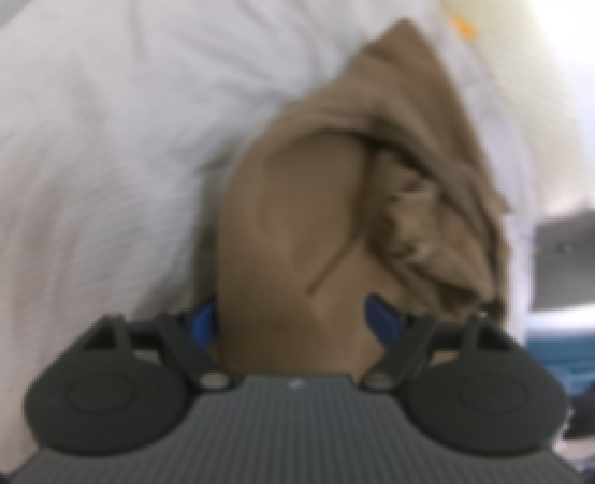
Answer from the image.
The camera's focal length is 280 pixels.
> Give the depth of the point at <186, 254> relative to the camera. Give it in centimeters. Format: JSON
{"estimate_cm": 21.2}
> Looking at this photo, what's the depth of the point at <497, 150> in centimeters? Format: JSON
{"estimate_cm": 79.6}
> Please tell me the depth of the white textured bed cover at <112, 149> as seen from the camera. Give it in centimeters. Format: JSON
{"estimate_cm": 18.1}
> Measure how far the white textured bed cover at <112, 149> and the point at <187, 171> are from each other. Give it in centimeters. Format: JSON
{"estimate_cm": 6.9}
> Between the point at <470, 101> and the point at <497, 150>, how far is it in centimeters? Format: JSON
{"estimate_cm": 22.5}
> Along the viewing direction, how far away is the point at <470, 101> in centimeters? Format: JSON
{"estimate_cm": 70.8}
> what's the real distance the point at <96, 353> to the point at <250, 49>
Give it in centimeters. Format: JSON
{"estimate_cm": 33.7}
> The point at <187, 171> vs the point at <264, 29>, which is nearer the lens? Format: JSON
{"estimate": "point at <187, 171>"}
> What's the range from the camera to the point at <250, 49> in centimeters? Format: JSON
{"estimate_cm": 28.1}
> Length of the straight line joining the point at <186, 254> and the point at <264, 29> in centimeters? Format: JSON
{"estimate_cm": 30.5}
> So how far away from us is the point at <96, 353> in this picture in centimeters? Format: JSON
{"estimate_cm": 6.0}
